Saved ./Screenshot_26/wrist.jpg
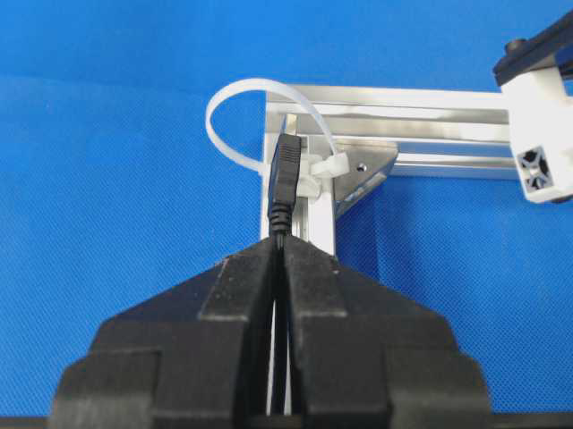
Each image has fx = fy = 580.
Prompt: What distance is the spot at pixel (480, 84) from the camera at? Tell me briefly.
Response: Somewhere near 30.5 centimetres.

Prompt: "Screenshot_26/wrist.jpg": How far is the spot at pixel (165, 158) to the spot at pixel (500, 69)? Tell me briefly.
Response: About 17.2 centimetres, straight-line.

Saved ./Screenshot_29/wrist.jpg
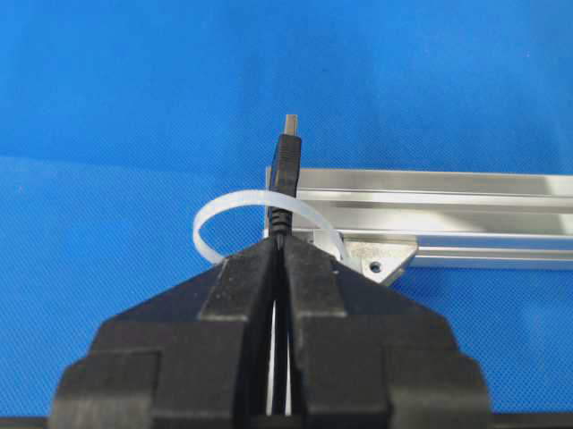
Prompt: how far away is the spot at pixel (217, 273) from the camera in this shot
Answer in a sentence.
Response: It's about 12.1 centimetres away.

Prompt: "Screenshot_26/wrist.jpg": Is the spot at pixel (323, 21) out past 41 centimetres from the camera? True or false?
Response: false

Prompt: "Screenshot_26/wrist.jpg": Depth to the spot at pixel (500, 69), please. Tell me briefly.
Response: Estimated at 14.3 centimetres.

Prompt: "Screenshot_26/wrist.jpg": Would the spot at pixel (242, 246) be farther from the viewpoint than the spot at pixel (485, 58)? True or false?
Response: false

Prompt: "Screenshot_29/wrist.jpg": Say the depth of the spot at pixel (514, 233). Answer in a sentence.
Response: It's about 21.6 centimetres away.

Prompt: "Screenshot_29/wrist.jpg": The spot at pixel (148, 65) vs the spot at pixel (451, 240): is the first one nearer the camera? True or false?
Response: false

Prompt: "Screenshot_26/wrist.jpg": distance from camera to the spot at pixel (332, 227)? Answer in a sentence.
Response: The depth is 22.7 centimetres.

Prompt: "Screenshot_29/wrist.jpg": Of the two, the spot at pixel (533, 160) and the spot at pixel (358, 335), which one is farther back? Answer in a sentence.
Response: I'd go with the spot at pixel (533, 160).

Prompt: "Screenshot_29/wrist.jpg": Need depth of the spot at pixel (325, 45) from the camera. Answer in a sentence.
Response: I'd estimate 30.7 centimetres.

